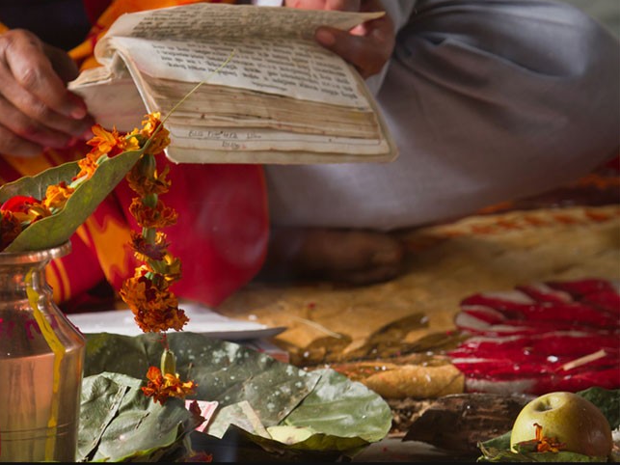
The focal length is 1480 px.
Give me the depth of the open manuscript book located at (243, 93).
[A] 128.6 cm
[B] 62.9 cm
[A]
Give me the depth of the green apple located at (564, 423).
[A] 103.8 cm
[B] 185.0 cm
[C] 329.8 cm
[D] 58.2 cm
[A]
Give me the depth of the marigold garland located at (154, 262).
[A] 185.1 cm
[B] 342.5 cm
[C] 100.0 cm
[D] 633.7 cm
[C]
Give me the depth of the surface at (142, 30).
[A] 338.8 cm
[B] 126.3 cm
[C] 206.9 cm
[B]
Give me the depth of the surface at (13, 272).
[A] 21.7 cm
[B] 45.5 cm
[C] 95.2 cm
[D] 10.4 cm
[C]
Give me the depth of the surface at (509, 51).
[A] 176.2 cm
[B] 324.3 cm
[A]
